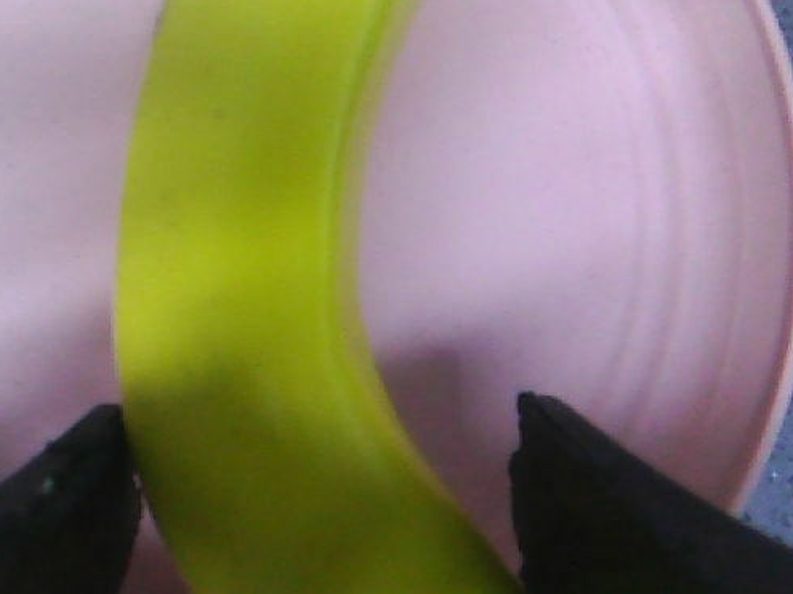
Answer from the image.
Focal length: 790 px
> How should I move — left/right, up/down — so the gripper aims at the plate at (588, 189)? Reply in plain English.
The gripper is lined up with the plate once it moves 5.5 centimetres right and 3.1 centimetres up.
